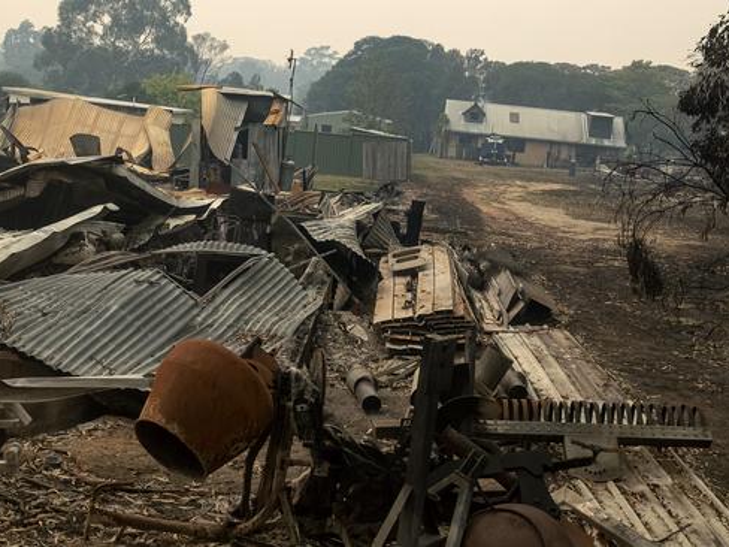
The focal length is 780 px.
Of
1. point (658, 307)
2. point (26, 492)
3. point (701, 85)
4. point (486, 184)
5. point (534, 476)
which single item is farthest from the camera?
point (486, 184)

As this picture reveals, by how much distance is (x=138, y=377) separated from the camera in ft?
20.0

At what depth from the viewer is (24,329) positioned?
23.2ft

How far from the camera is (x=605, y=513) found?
5.59 meters

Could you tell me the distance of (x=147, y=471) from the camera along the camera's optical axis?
240 inches

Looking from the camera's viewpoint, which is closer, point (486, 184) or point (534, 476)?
point (534, 476)

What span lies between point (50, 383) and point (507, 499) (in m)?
3.18

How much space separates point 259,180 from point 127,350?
17.2 metres

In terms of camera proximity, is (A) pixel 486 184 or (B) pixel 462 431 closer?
(B) pixel 462 431

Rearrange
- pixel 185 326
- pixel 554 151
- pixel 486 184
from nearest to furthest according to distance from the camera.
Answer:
pixel 185 326
pixel 486 184
pixel 554 151

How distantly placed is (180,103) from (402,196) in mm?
25372

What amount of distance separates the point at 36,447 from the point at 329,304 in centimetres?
578

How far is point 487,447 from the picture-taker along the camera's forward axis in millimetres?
4197

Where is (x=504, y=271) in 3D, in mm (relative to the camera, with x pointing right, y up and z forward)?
(2473, 40, 13930)

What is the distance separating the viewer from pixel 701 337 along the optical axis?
12591 millimetres

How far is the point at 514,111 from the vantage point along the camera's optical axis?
66.7 metres

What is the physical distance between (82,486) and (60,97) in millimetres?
25636

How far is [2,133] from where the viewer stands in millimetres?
25690

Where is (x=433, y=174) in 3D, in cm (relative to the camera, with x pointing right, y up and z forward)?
(394, 565, 4451)

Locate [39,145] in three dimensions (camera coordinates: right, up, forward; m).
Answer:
(-10.56, 4.15, 25.02)

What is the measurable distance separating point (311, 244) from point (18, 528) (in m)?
7.80

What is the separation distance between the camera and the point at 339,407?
27.4 ft
